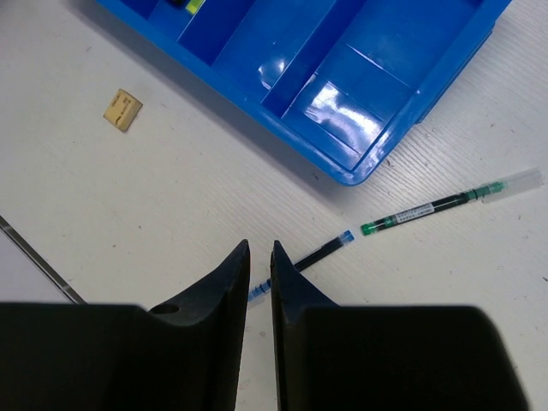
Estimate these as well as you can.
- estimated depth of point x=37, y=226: 35.5 cm
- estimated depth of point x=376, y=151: 20.3 cm
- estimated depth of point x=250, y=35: 29.6 cm
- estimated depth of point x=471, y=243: 27.0 cm
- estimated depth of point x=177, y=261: 32.3 cm
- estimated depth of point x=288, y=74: 24.4 cm
